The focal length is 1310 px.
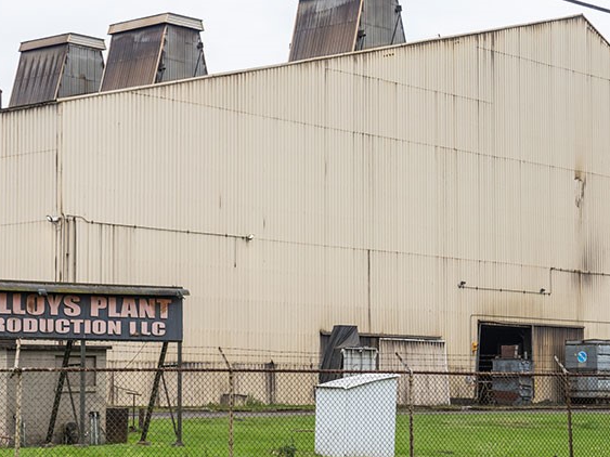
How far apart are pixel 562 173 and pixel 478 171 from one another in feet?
17.0

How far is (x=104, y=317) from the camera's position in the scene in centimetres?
2954

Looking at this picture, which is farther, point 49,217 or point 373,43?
point 373,43

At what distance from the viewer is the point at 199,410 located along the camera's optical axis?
39950 millimetres

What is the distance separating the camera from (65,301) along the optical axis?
29133 mm

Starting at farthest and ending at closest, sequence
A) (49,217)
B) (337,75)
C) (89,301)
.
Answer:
(337,75)
(49,217)
(89,301)

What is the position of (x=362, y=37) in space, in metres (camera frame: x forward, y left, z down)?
(54.09, -2.35, -7.86)

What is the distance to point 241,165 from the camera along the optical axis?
45877 mm

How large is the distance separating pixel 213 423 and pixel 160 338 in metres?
5.63

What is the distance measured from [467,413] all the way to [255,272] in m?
9.15

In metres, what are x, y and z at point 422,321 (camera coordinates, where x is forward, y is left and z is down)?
(50.75, -4.49, 3.56)

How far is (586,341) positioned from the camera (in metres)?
54.3

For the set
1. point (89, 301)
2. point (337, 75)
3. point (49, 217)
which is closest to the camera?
point (89, 301)

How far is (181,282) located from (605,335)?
22.3 m

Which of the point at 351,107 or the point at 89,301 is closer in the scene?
the point at 89,301

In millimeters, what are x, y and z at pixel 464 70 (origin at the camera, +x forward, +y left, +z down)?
(53520, -6443, -6386)

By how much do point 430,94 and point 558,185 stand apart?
320 inches

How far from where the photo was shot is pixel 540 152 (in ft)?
185

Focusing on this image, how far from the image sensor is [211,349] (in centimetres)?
4389

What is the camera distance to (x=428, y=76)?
5211cm

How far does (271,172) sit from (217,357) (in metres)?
7.09

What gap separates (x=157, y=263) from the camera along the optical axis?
4321 cm
